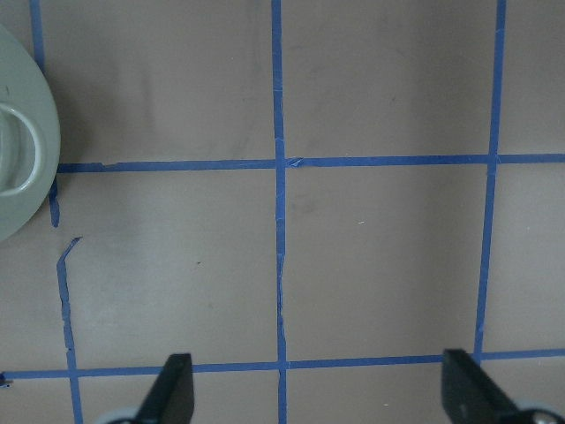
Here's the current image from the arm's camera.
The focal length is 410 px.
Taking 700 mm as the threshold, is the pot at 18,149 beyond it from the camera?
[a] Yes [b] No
[b]
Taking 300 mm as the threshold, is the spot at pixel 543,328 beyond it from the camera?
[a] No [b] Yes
[b]
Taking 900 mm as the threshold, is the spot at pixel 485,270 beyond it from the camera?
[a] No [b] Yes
[a]
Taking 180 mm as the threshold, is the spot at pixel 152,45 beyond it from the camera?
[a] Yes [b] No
[a]
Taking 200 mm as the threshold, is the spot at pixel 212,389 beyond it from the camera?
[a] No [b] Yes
[b]
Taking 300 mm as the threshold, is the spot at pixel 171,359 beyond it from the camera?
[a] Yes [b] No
[b]
